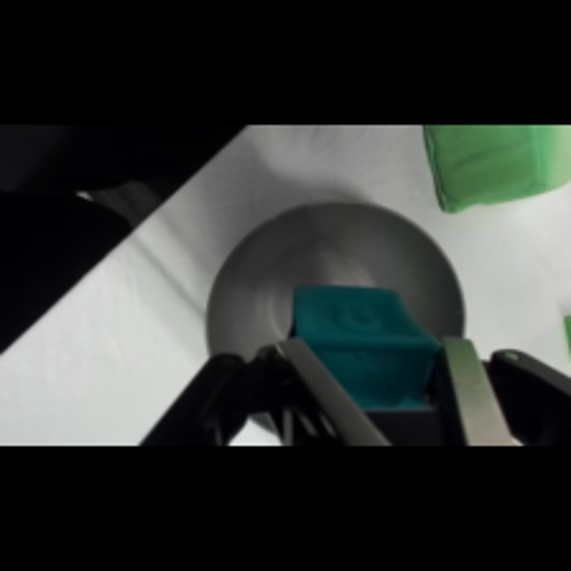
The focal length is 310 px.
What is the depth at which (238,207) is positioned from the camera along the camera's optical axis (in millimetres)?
250

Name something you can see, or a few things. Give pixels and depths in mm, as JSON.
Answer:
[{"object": "grey bowl", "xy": [274, 274], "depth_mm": 257}, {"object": "teal-blue cube", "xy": [360, 345], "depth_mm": 115}]

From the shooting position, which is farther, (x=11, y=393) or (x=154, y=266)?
(x=11, y=393)

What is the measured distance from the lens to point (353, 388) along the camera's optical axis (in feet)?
0.390

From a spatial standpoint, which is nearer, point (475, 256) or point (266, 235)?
point (266, 235)

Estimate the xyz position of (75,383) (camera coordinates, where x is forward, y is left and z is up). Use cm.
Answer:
(28.4, 19.5, -8.7)

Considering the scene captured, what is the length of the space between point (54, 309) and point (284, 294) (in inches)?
7.90

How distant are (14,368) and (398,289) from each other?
0.347 m

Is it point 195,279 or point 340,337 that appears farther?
point 195,279

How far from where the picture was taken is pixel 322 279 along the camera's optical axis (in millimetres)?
260

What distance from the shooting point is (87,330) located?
273 millimetres

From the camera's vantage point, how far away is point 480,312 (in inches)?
10.58

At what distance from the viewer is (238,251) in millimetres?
199

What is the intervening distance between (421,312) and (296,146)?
6.32 inches

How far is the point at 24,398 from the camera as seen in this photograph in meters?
0.287

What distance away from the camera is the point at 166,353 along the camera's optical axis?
0.913ft

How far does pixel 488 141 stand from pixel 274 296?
0.190 metres

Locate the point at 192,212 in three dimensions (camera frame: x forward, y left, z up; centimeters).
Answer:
(25.1, 7.7, 6.2)
